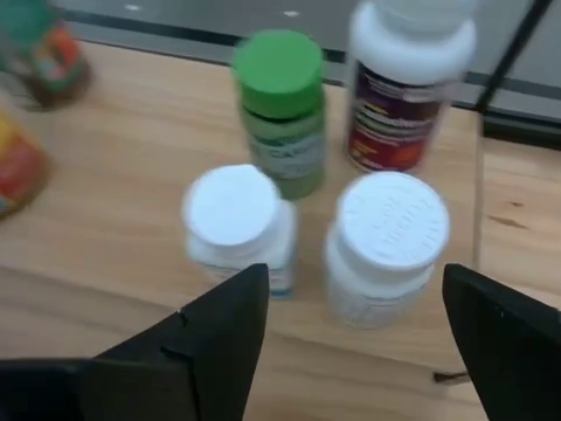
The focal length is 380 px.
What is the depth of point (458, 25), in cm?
17.3
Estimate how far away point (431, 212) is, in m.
0.142
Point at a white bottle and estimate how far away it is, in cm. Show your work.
Position in the image: (237, 215)
Endpoints: (188, 231), (296, 231)
Apparent size = 296 − 188 = 108 px
Actual size ≈ 4.8 cm
Depth = focal length × actual size / apparent size = 380 × 4.8 / 108 = 16.9 cm
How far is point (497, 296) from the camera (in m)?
0.082
